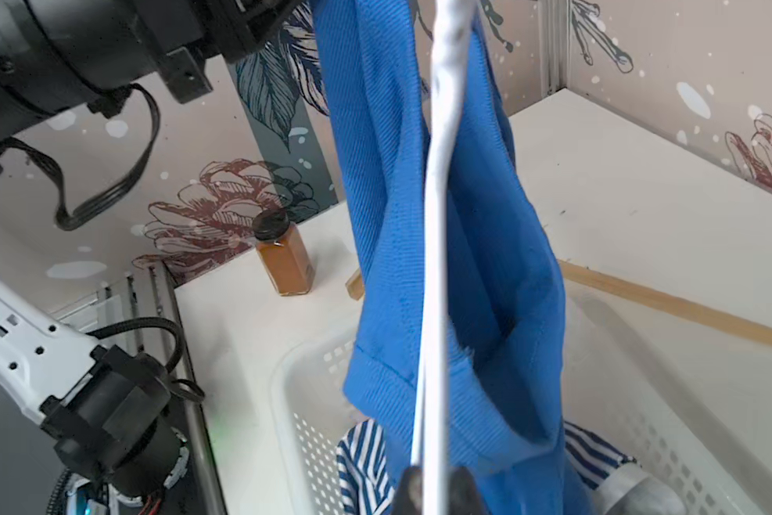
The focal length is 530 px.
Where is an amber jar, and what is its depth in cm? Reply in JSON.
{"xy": [279, 240], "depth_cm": 62.4}
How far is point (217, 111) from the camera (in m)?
0.721
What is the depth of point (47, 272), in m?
0.699
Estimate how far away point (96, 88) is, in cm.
21.3
